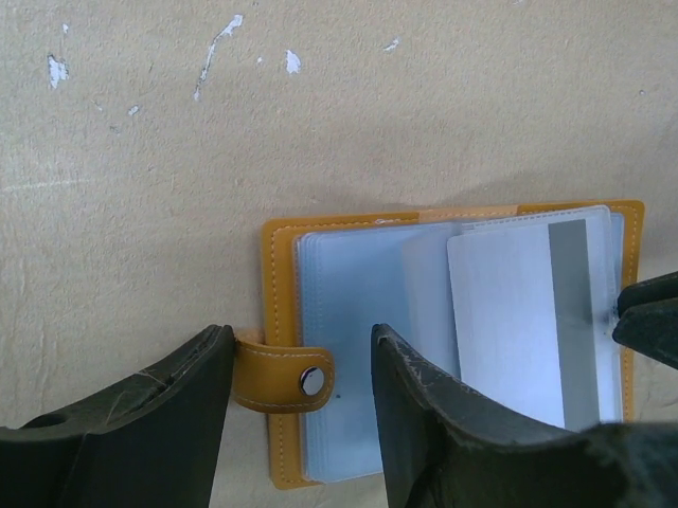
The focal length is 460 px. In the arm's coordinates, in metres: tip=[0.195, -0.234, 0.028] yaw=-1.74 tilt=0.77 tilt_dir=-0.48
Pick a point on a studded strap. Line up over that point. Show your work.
Studded strap: at (287, 376)
Going straight down, the gripper lands at: (298, 332)
Gap right in the picture ≈ -0.006 m
Gap up in the picture ≈ -0.011 m
Picture right, in the arm's axes = (cos(yaw), sin(yaw)) = (cos(-1.74), sin(-1.74)) = (-0.168, -0.986)
Picture up, in the arm's axes = (-sin(yaw), cos(yaw)) = (0.986, -0.168)
Move = gap right * picture right + gap up * picture up = -0.006 * (-0.168, -0.986) + (-0.011) * (0.986, -0.168) = (-0.010, 0.008) m
Target = tip + move = (0.195, -0.234) + (-0.010, 0.008) = (0.185, -0.226) m
Length of the move = sqrt((-0.010)^2 + 0.008^2) = 0.013 m
Lined up before moving (within 0.02 m)? 0.013 < 0.02, so yes
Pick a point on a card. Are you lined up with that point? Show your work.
Card: at (515, 318)
Going straight down, the gripper lands at: (298, 332)
Gap right in the picture ≈ 0.082 m
Gap up in the picture ≈ 0.002 m
Picture right, in the arm's axes = (cos(yaw), sin(yaw)) = (cos(-1.74), sin(-1.74)) = (-0.168, -0.986)
Picture up, in the arm's axes = (-sin(yaw), cos(yaw)) = (0.986, -0.168)
Move = gap right * picture right + gap up * picture up = 0.082 * (-0.168, -0.986) + 0.002 * (0.986, -0.168) = (-0.012, -0.081) m
Target = tip + move = (0.195, -0.234) + (-0.012, -0.081) = (0.183, -0.315) m
Length of the move = sqrt((-0.012)^2 + (-0.081)^2) = 0.082 m
Lined up (within 0.02 m)? 0.082 >= 0.02, so no
